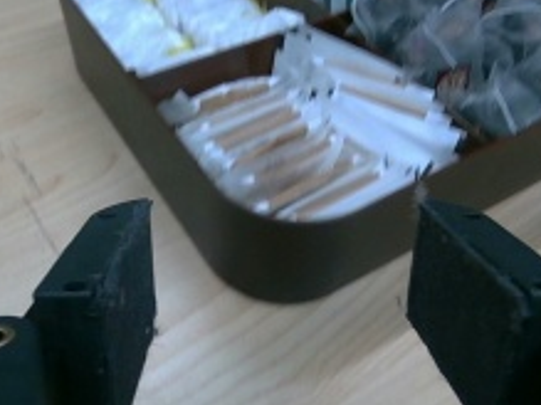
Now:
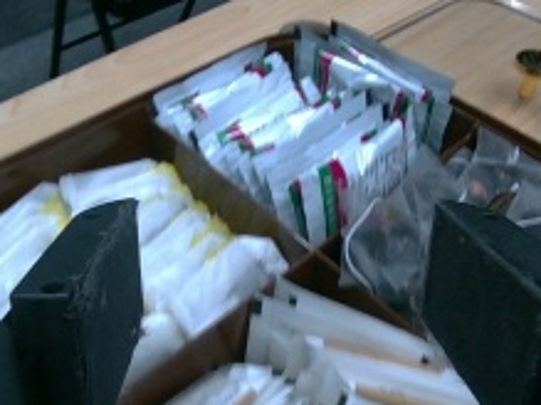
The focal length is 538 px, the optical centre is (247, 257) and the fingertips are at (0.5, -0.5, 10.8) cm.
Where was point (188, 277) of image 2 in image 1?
[234, 30]
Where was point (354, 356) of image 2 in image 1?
[346, 72]
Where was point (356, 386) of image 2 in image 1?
[341, 83]
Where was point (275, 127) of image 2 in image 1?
out of view
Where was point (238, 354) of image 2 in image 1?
[264, 73]
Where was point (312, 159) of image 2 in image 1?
out of view
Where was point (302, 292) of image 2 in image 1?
[317, 32]
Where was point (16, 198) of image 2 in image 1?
out of view
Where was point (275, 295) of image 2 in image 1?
[297, 32]
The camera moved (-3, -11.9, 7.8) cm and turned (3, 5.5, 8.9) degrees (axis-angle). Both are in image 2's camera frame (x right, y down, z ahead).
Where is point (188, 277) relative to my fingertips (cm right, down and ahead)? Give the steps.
Same point in image 1: (234, 30)
Lens distortion: small
Corrected for the turn = (234, 30) rotated by (-3, -5.5, -8.9) degrees = (150, 69)
Shift in y = 69 - 277 = -208 px
Pixels from centre = 69 - 257 = -188 px
Depth = (focal length * move down - pixels from centre * move ahead) / shift = (538 * (-11.9) - (-188) * 7.8) / (-208) = (-6402.2 - (-1466.4)) / (-208) = -4935.8 / (-208) = 23.7 cm
Right of the camera = (x - centre x) * depth / focal length = (188 - 247) * 23.7 / 538 = -2.6 cm
Down from the camera = (y - centre y) * depth / focal length = (277 - 257) * 23.7 / 538 = 0.9 cm
From the fingertips = (right, down, depth) - fingertips = (-2.6, 0.9, 23.7) - (0.5, -0.5, 10.8) = (-3.1, 1.4, 12.9) cm
Would the fingertips close on that exact spot? no
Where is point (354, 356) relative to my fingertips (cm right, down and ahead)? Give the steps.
Same point in image 1: (346, 72)
Lens distortion: small
Corrected for the turn = (346, 72) rotated by (-3, -5.5, -8.9) degrees = (266, 96)
Shift in y = 96 - 356 = -260 px
Pixels from centre = 96 - 257 = -161 px
Depth = (focal length * move down - pixels from centre * move ahead) / shift = (538 * (-11.9) - (-161) * 7.8) / (-260) = (-6402.2 - (-1255.8)) / (-260) = -5146.4 / (-260) = 19.8 cm
Right of the camera = (x - centre x) * depth / focal length = (354 - 247) * 19.8 / 538 = 3.9 cm
Down from the camera = (y - centre y) * depth / focal length = (356 - 257) * 19.8 / 538 = 3.6 cm
From the fingertips = (right, down, depth) - fingertips = (3.9, 3.6, 19.8) - (0.5, -0.5, 10.8) = (3.4, 4.1, 9.0) cm
Would the fingertips close on that exact spot? no
